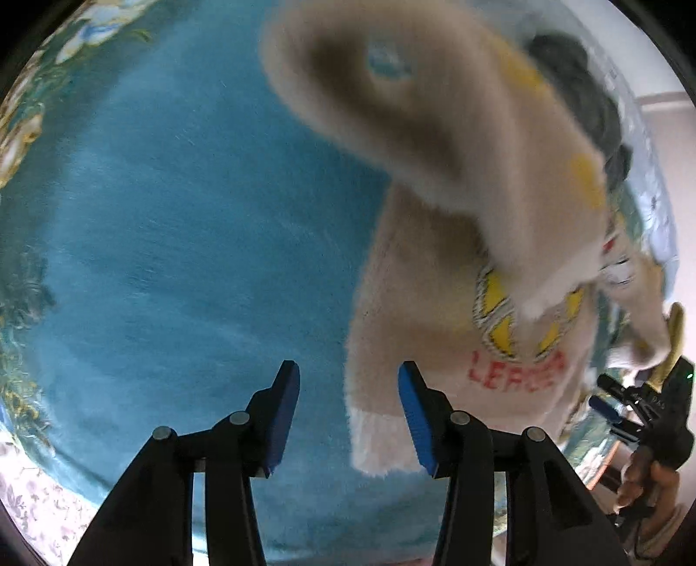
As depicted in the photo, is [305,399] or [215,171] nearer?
[215,171]

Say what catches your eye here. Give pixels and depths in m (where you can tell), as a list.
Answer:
- fluffy beige sweater [457,243]
- blue blanket [173,217]: 0.129 m

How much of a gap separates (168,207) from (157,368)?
101mm

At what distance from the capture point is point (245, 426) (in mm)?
70

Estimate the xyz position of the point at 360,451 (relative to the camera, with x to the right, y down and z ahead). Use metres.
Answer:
(0.011, 0.109, 0.167)

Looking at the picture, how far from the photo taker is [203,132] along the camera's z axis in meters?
0.126

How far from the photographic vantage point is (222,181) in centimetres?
13.4

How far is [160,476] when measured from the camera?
0.047m

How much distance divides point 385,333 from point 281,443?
0.094m

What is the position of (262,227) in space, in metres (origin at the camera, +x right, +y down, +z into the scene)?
(-0.047, -0.040, 0.143)

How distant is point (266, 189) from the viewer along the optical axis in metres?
0.141

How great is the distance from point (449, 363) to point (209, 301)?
6.22 inches

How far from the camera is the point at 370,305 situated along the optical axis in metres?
0.153

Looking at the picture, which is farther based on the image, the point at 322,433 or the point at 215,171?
the point at 322,433

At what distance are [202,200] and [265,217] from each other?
4.1 cm

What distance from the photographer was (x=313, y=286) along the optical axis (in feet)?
0.506

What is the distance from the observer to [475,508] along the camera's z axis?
4.1 centimetres
